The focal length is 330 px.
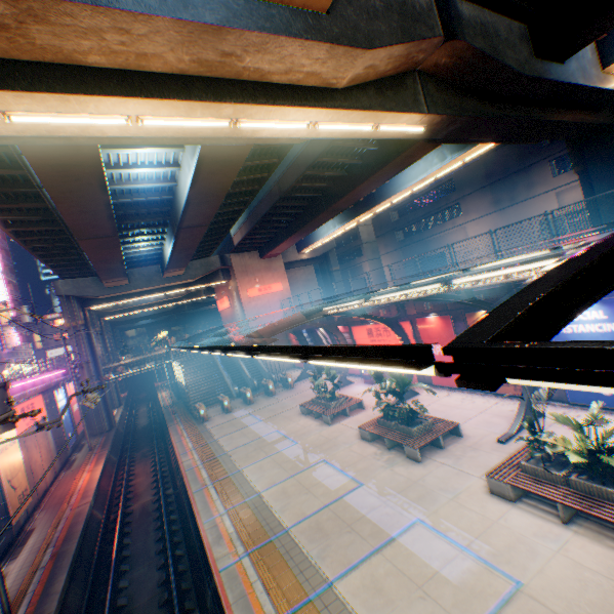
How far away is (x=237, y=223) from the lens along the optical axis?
111ft

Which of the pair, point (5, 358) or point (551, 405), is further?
point (5, 358)

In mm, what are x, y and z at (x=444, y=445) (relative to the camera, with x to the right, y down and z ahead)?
(5737, 5777, 13872)

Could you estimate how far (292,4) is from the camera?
7375 millimetres

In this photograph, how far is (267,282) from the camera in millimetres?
40162

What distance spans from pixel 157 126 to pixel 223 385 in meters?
29.3

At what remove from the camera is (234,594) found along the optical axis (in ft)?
29.9

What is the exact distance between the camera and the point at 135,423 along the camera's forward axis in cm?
3721

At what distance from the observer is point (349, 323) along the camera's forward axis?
27.8 meters

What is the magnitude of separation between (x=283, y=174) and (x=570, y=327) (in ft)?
61.6

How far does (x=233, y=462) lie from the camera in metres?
17.5

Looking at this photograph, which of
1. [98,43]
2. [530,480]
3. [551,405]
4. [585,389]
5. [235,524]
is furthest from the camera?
[551,405]

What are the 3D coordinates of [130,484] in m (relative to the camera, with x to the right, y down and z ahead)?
(-11.26, 11.30, 21.03)

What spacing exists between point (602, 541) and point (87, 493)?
73.7 ft

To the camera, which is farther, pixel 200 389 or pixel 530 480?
pixel 200 389

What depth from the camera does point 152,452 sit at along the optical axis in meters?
26.1

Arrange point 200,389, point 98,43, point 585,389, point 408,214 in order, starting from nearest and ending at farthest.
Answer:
point 585,389
point 98,43
point 200,389
point 408,214

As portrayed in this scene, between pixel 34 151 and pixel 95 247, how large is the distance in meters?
11.4

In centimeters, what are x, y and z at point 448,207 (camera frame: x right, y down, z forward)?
(1747, -1232, 4050)

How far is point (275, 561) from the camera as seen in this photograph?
32.5 ft

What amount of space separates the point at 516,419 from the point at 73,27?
17.9 m

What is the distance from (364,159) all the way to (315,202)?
6.75m

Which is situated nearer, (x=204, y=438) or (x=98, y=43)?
(x=98, y=43)
